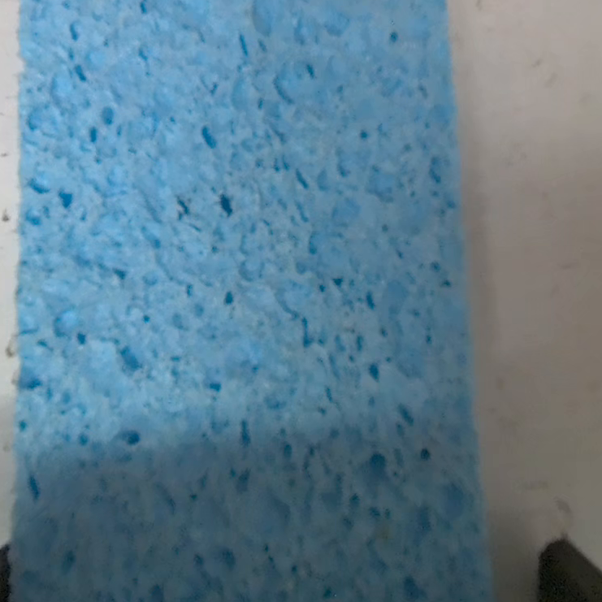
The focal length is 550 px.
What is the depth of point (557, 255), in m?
0.105
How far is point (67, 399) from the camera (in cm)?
8.4
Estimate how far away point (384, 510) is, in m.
0.083
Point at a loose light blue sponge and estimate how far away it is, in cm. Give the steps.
Position in the image: (244, 284)
Opposite edges: (19, 359), (472, 359)
Apparent size = 472 - 19 = 453 px
Physical size ~ 7.1 cm
Depth = focal length * physical size / apparent size = 550 * 7.1 / 453 = 8.6 cm
